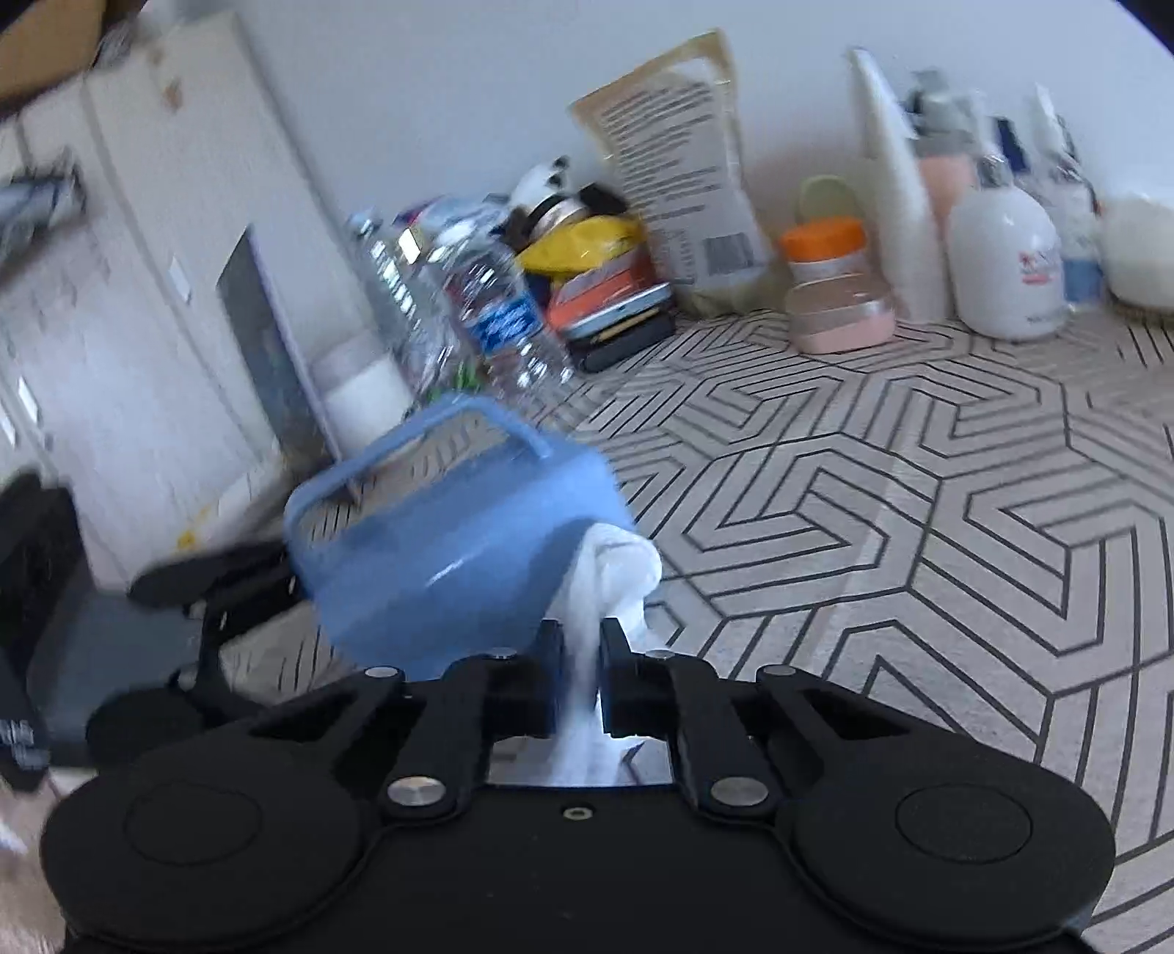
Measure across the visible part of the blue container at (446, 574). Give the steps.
Actual size ≈ 10.4 cm
Opposite edges: (322, 622), (597, 452)
Size in the image = √((597 − 322)² + (622 − 452)²) = 323 px
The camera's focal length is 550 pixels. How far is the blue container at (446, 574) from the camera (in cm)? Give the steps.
Distance from the camera = focal length × actual size / size in the image = 550 × 10.4 / 323 = 17.7 cm
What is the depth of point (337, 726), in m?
0.069
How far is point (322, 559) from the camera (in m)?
0.182
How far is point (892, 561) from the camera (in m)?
0.164
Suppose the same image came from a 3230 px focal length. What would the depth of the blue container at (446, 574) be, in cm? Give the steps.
Distance from the camera = focal length × actual size / size in the image = 3230 × 10.4 / 323 = 104.0 cm
